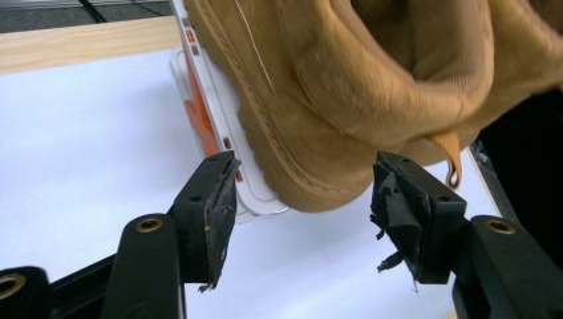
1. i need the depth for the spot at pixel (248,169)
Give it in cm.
22.1 centimeters
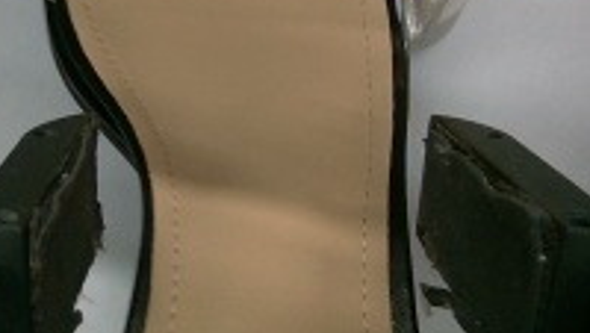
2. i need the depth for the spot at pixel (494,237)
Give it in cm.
8.2 centimeters
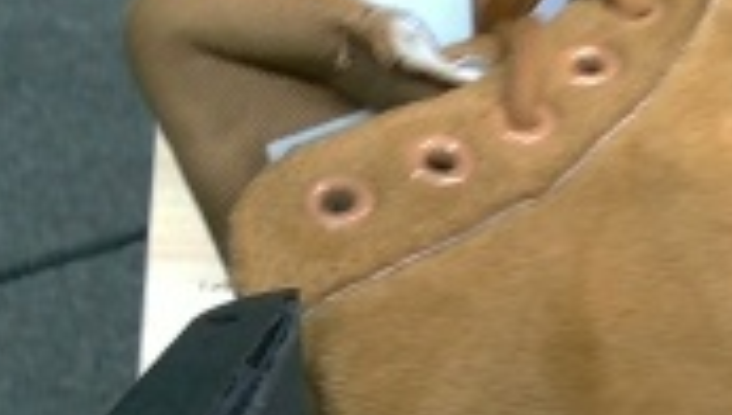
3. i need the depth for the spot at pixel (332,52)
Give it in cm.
15.0 centimeters
